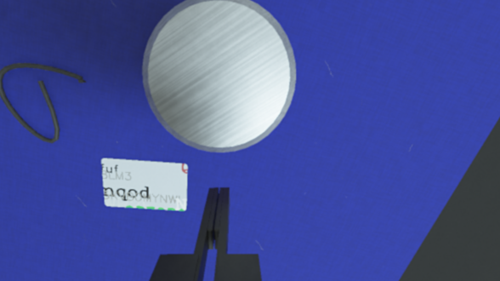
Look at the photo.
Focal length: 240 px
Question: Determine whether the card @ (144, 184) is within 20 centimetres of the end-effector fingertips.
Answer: Yes

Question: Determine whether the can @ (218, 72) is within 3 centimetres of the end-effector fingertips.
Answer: No

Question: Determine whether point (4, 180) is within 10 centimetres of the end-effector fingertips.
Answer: No

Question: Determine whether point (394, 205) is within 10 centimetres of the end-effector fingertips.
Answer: No

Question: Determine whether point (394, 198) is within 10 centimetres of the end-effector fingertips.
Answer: No

